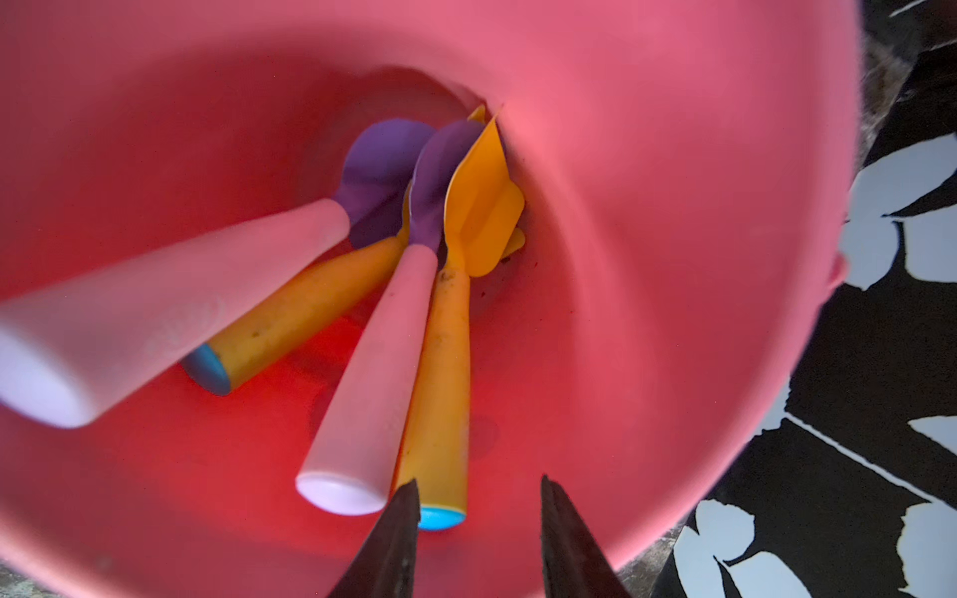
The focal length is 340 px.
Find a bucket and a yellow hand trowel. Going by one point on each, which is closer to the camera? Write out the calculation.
Bucket: pixel (194, 516), depth ≈ 9.4 cm
Yellow hand trowel: pixel (483, 198), depth ≈ 15.7 cm
Comparison: 9.4 < 15.7
Closer: bucket
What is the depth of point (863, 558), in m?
0.296
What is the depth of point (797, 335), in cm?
9.0
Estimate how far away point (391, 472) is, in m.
0.099
